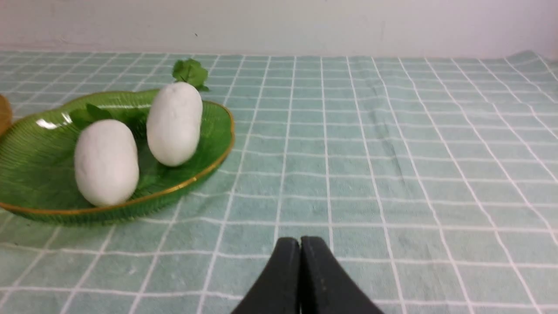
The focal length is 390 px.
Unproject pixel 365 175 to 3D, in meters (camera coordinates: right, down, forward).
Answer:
(0.084, 0.012, 0.422)

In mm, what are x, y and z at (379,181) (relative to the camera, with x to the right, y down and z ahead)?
(96, 18, 414)

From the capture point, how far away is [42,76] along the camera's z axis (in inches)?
25.89

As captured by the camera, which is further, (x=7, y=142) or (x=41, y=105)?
(x=41, y=105)

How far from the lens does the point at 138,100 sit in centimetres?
50.1

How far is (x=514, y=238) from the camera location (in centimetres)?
34.4

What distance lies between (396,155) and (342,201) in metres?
0.109

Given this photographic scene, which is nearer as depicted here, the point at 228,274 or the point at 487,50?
the point at 228,274

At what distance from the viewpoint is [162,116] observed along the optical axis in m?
0.423

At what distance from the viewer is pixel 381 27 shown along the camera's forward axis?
0.714 meters

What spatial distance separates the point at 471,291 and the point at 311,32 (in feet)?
1.821

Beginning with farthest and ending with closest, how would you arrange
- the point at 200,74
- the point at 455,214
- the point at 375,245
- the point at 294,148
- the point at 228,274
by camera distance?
the point at 200,74, the point at 294,148, the point at 455,214, the point at 375,245, the point at 228,274

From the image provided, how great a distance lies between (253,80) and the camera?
647 millimetres

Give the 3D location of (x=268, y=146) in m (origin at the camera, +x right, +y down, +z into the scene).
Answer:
(-0.022, -0.021, 0.473)

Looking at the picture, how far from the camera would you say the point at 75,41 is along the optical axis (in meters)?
0.764

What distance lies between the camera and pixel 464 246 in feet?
1.096

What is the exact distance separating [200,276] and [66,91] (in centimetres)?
45.0

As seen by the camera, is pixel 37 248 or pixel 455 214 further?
pixel 455 214

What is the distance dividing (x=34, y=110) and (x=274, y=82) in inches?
13.61

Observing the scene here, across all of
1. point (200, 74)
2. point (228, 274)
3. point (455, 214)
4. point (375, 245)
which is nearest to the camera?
point (228, 274)

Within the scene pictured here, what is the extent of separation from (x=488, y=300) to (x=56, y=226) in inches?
14.22

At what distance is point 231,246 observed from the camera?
335 millimetres
